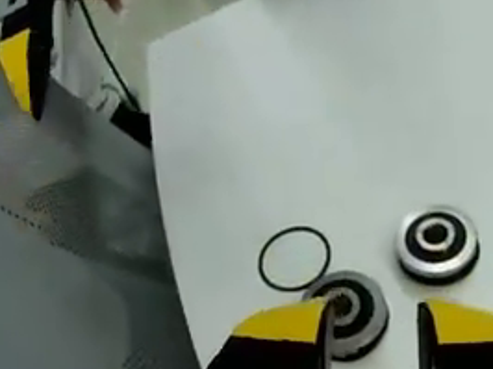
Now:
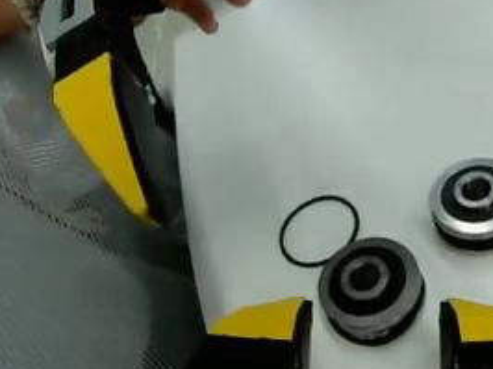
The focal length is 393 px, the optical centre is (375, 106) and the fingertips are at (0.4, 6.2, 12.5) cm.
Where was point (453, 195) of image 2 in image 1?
[415, 238]
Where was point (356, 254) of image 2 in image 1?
[331, 286]
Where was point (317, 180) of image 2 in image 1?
[292, 210]
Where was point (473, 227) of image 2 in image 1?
[433, 266]
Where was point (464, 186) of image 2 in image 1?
[424, 231]
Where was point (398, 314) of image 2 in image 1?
[367, 337]
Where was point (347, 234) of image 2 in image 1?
[320, 264]
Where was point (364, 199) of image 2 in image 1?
[335, 232]
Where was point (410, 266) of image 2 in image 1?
[377, 297]
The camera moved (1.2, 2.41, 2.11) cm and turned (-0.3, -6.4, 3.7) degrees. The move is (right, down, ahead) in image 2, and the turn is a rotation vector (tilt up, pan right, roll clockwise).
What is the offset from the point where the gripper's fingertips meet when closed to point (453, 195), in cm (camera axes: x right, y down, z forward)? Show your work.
In image 1: (415, 238)
Lens distortion: too large to triangulate
Depth by eye ≈ 16.4 cm
Right of the camera = (x - centre x) · depth / focal length = (453 - 375) · 16.4 / 393 = 3.3 cm
Down from the camera = (y - centre y) · depth / focal length = (195 - 106) · 16.4 / 393 = 3.7 cm
Offset = (right, down, depth) - fingertips = (3.3, 3.7, 16.4) - (0.4, 6.2, 12.5) = (2.9, -2.5, 3.9) cm
Would the fingertips close on that exact spot? no
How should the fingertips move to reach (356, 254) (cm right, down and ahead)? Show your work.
In image 1: (331, 286)
Lens distortion: too large to triangulate
Depth by eye ≈ 15.2 cm
Right of the camera ≈ -0.8 cm
Down from the camera ≈ 6.0 cm
Offset = (right, down, depth) - fingertips = (-0.8, 6.0, 15.2) - (0.4, 6.2, 12.5) = (-1.2, -0.2, 2.7) cm
Would the fingertips close on that exact spot? no
